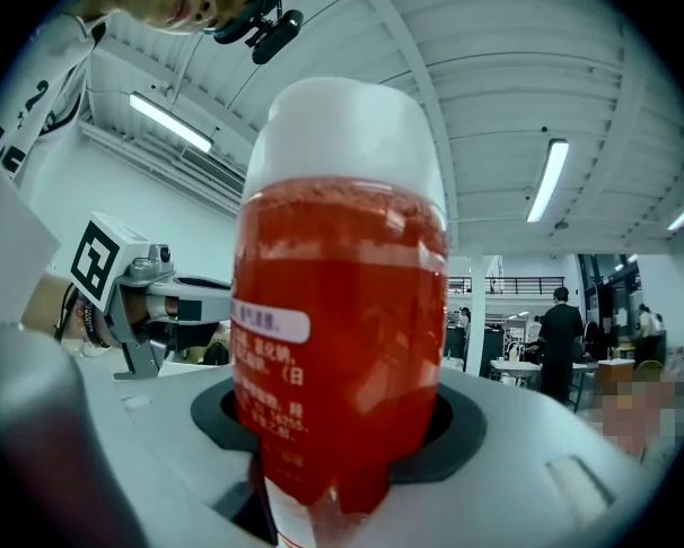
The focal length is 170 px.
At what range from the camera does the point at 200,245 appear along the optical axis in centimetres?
222.0

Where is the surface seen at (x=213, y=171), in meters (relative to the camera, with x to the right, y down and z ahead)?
(-1.671, -1.345, 1.712)

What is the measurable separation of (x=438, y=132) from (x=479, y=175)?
2.540 ft

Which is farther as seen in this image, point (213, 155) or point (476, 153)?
point (213, 155)

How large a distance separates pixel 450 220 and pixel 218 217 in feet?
11.687

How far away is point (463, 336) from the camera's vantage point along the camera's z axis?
240.1cm

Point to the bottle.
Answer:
(340, 306)

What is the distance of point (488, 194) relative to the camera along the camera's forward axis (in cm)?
157.5

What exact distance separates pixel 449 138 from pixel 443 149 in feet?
0.515

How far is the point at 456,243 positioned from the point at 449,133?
5.953 ft

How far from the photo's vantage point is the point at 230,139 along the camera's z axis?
1.450 m

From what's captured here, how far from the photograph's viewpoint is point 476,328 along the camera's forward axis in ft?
6.939

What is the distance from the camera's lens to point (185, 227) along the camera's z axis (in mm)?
2016

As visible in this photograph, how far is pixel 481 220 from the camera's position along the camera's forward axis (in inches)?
80.24

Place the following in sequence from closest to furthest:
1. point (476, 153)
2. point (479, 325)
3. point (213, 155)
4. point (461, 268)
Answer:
point (476, 153), point (213, 155), point (479, 325), point (461, 268)

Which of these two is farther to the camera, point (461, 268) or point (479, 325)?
point (461, 268)

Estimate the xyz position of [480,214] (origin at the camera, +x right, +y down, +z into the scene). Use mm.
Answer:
(1927, -837, 1922)

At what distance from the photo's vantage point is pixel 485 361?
203.0cm
